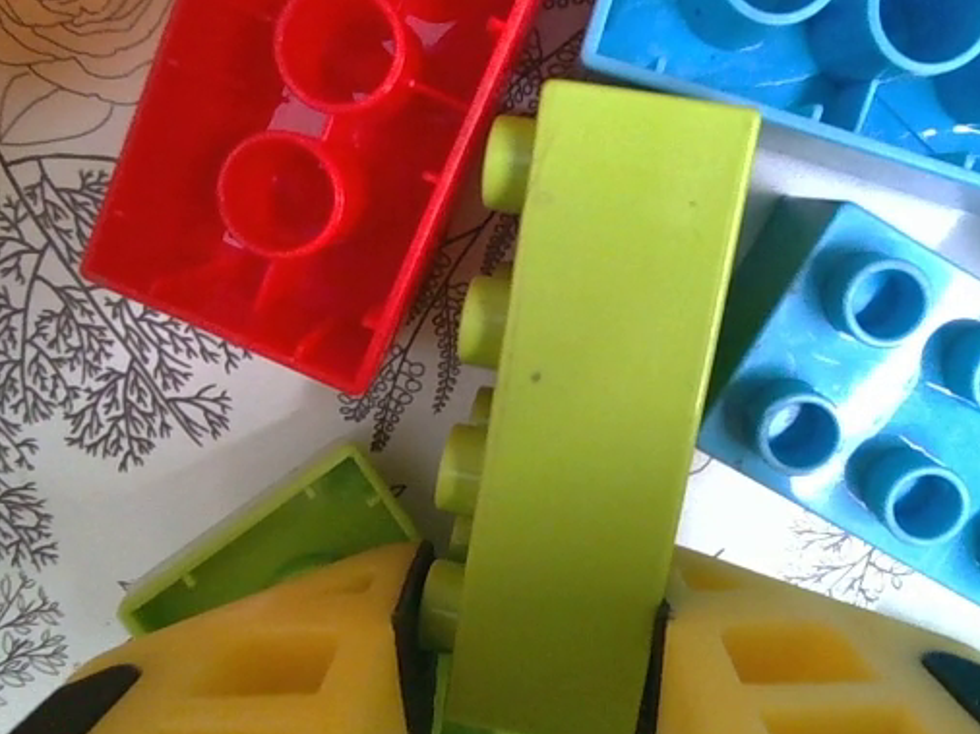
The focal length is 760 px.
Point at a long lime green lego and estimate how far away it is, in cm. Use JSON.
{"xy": [630, 181], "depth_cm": 6.4}
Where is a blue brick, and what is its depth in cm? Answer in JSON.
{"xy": [897, 397], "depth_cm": 8.0}
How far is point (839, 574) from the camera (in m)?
0.106
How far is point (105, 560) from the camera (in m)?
0.107
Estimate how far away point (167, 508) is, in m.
0.106
